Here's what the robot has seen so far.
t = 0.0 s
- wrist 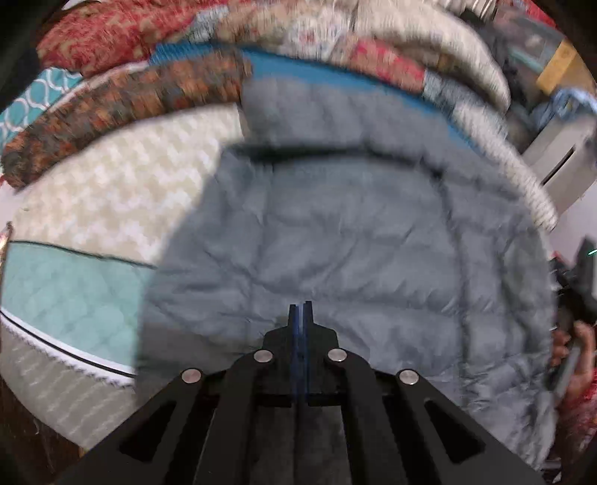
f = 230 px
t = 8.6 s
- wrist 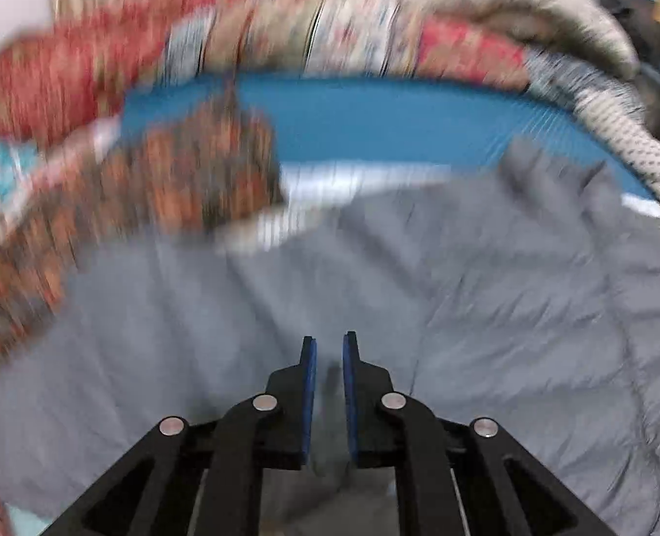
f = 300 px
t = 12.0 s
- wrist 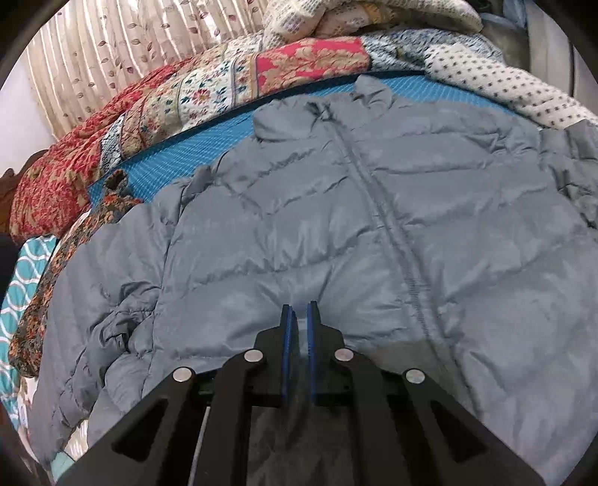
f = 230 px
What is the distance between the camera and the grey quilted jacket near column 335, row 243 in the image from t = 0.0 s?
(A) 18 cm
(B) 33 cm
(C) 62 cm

A

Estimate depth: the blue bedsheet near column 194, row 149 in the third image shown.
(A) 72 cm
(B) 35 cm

B

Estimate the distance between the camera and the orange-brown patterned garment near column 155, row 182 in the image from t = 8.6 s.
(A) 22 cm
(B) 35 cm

A

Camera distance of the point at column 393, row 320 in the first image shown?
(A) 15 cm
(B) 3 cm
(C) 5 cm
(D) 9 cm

A

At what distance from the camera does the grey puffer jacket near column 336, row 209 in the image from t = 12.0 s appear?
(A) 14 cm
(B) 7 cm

A

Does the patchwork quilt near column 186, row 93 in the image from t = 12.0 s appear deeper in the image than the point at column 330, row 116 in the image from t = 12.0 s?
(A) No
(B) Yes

B

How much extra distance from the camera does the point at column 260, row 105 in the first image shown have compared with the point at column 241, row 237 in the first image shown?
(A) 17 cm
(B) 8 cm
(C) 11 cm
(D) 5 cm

D

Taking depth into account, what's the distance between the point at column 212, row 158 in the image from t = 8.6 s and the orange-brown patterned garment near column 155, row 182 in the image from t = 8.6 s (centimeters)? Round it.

6 cm.

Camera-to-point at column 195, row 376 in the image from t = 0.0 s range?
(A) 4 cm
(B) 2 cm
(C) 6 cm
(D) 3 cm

C

